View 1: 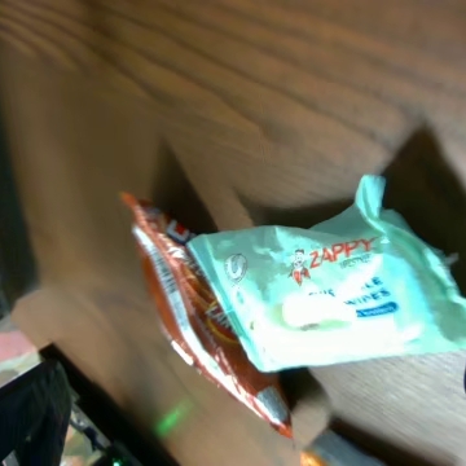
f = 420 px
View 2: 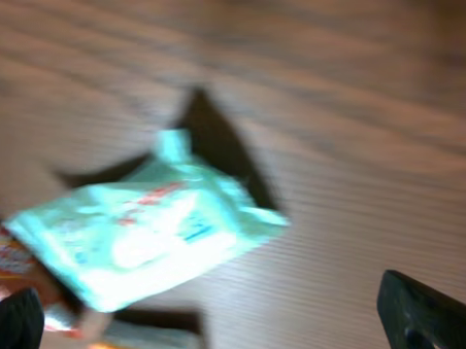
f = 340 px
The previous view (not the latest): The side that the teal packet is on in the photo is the right.
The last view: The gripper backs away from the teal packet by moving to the right.
